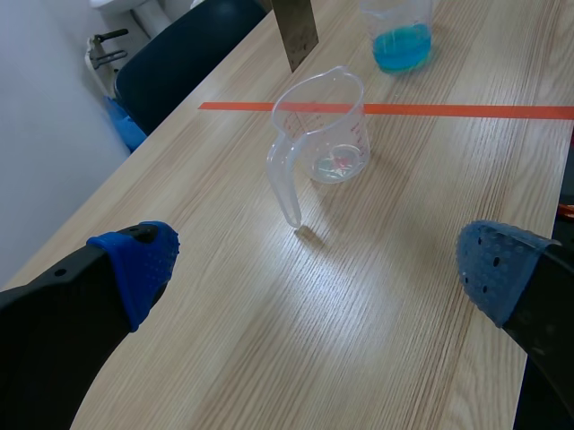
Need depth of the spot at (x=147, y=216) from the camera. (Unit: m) roughly 0.478 m
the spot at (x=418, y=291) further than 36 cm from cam no
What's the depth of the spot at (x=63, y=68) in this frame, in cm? roughly 174.7 cm
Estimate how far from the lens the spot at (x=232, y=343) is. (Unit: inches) roughly 12.3 in
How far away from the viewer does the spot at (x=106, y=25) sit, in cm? roughly 230.5 cm
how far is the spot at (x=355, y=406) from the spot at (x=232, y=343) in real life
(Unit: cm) roughly 11.9 cm
